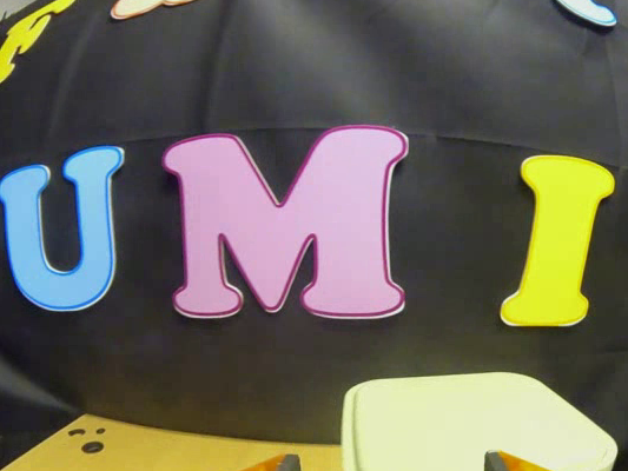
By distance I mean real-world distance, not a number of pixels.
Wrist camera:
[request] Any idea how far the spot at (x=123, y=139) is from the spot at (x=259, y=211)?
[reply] 11.0 inches
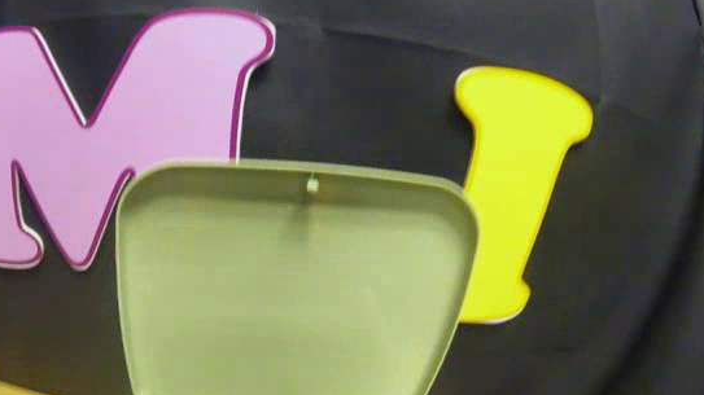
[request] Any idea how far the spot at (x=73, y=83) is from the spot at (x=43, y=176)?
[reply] 4.5 inches
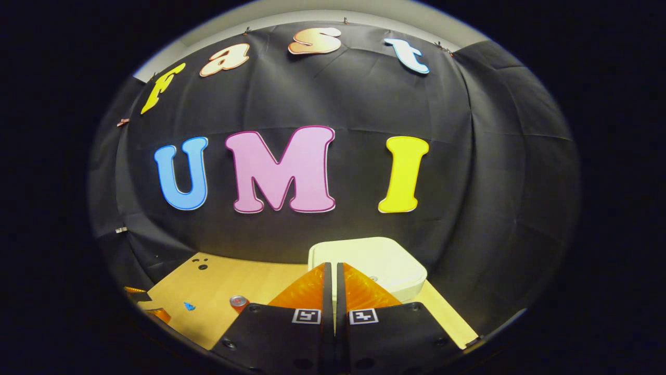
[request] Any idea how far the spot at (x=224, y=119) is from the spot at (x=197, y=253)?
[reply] 33.9 inches
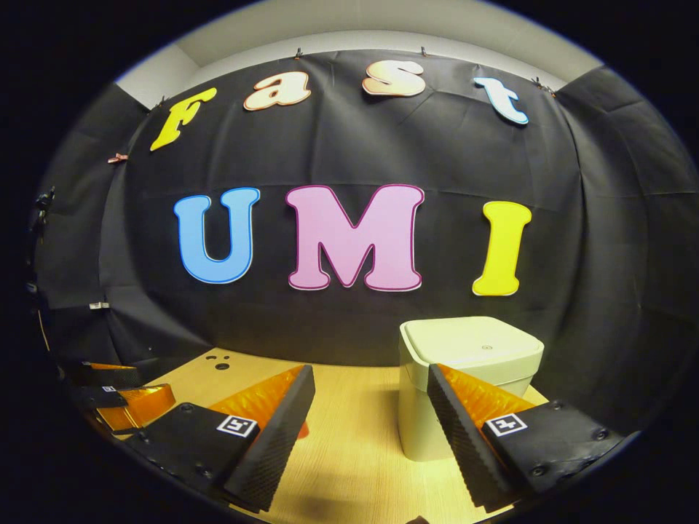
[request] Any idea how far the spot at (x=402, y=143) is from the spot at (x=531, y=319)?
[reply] 29.4 inches
